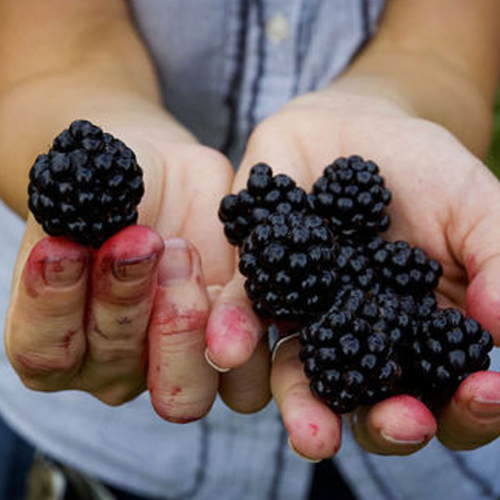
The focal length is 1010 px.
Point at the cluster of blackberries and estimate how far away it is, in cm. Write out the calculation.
Pixel: (351, 286)
Edges: (251, 171), (448, 396)
Apparent size = sqrt((448 - 251)^2 + (396 - 171)^2) = 299 px
Physical size: about 6.9 cm
Depth = focal length * physical size / apparent size = 1010 * 6.9 / 299 = 23.3 cm
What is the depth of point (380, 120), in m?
0.272
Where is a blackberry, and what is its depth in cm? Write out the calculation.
Pixel: (85, 185)
Edges: (73, 240), (98, 128)
Apparent size = sqrt((98 - 73)^2 + (240 - 128)^2) = 115 px
Physical size: about 2.5 cm
Depth = focal length * physical size / apparent size = 1010 * 2.5 / 115 = 22.0 cm
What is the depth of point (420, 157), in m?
0.256
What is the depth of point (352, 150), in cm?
27.5
